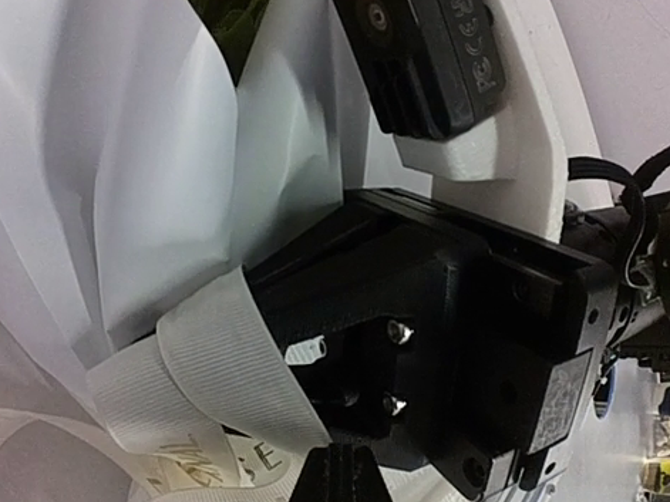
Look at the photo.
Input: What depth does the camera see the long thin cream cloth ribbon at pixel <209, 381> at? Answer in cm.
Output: 9.9 centimetres.
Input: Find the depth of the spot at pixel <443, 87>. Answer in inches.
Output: 4.0 inches.
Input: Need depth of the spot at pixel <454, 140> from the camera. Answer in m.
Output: 0.111 metres.
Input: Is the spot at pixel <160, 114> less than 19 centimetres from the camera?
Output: Yep.
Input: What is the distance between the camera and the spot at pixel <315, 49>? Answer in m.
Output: 0.126 metres.
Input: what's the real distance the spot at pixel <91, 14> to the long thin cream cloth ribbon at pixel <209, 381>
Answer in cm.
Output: 8.2 centimetres.
